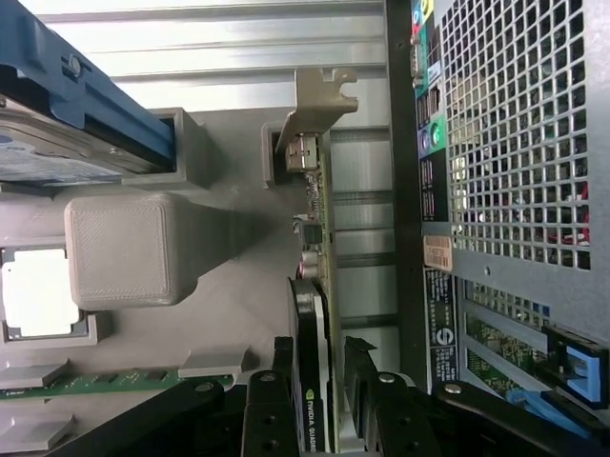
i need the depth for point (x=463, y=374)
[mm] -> 221 millimeters
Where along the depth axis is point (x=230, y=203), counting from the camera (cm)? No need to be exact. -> 23 centimeters
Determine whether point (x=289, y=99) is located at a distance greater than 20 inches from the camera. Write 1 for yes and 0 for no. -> 0
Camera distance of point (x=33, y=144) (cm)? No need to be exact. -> 12 centimeters
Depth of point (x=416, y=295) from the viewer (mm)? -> 224 millimeters
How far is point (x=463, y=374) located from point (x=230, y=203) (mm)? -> 173 millimeters
